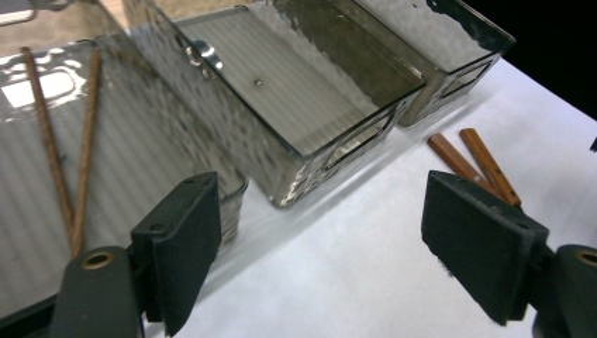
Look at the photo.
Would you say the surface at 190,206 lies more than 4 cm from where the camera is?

Yes.

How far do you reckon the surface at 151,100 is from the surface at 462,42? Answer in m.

Approximately 0.370 m.

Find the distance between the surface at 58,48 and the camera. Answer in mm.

Approximately 290 mm.

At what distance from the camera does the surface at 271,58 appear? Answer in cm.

Approximately 35.2 cm.

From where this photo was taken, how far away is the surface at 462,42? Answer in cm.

Approximately 38.4 cm.

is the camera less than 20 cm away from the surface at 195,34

No.

